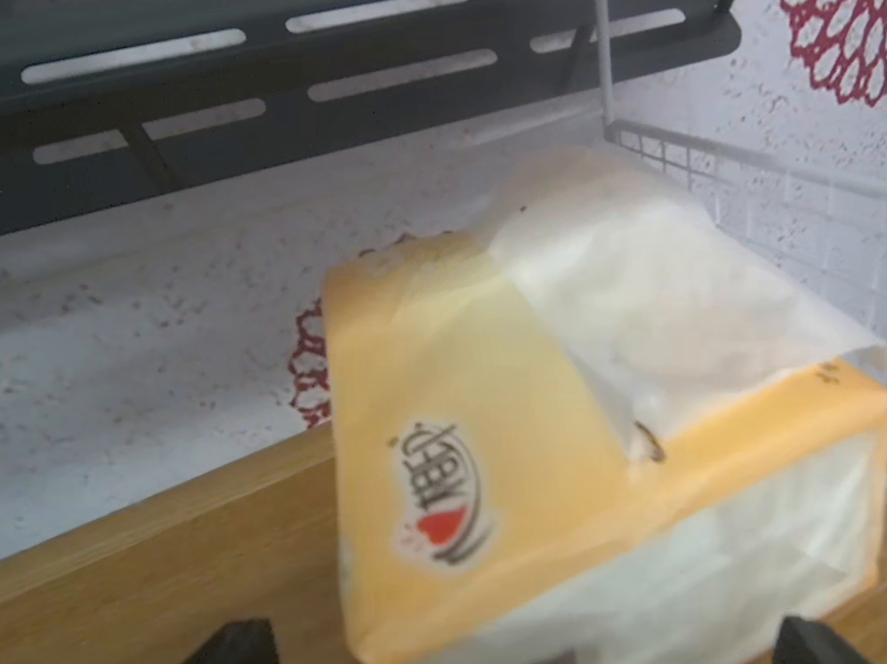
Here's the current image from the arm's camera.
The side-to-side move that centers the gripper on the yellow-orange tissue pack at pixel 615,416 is 1.6 cm to the right.
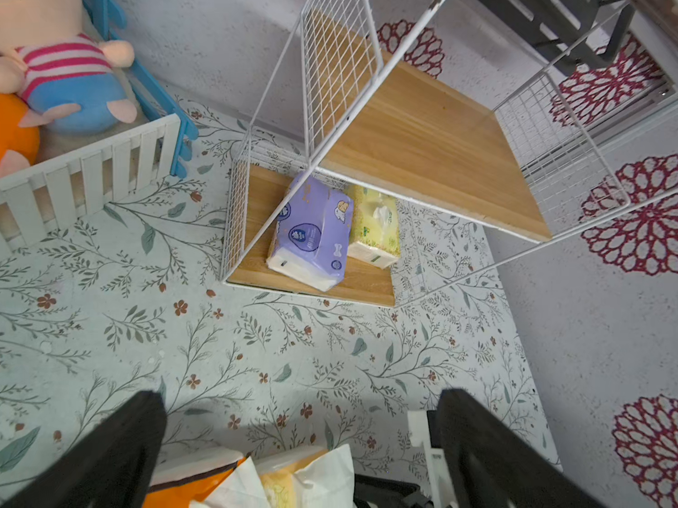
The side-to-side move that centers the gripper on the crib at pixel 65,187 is 23.5 cm to the left.
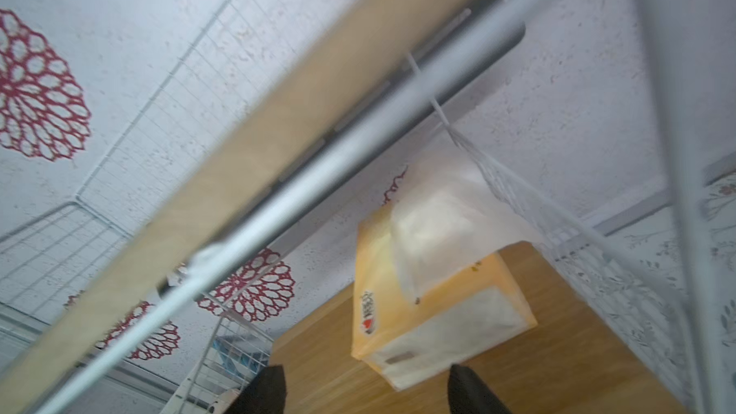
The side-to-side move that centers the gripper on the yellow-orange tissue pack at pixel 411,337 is 2.4 cm to the right.
